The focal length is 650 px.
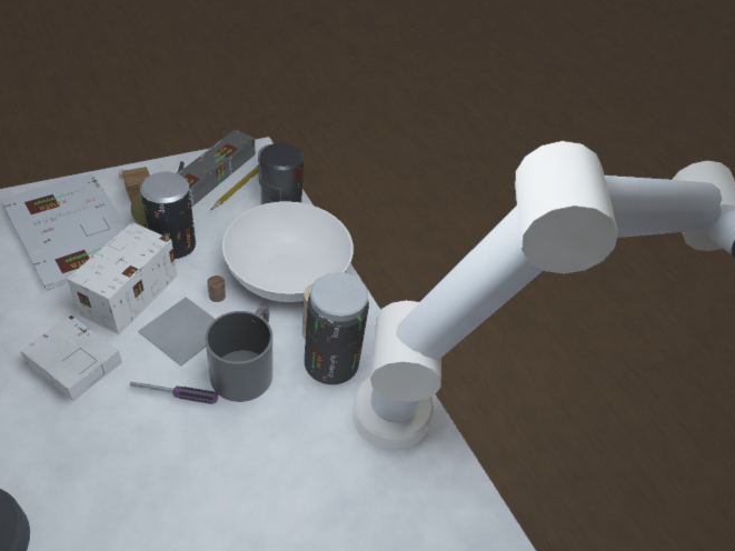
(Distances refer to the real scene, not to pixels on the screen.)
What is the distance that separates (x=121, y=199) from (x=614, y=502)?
4.148ft

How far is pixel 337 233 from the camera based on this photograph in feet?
3.33

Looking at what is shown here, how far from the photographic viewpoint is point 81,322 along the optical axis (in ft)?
2.98

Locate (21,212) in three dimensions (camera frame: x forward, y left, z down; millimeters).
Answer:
(1020, 528, -95)

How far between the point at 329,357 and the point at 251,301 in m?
0.19

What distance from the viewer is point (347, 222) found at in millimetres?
2063

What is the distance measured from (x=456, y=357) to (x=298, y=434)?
98.4cm

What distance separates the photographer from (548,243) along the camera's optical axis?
1.806 ft

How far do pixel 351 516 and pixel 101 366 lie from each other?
368 millimetres

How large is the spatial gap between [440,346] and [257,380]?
264mm

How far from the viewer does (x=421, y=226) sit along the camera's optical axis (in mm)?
2091

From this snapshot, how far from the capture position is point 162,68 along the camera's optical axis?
252.3cm

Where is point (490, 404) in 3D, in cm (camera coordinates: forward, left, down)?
(166.1, -31.8, 33.4)

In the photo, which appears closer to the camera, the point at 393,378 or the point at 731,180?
the point at 393,378

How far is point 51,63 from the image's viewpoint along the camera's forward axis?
8.067ft

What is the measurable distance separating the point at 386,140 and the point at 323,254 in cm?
143.4

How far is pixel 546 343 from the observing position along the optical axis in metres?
1.82

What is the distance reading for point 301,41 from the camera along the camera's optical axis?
277.7 centimetres

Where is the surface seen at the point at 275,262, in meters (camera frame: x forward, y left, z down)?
(1.016, 0.142, -0.019)
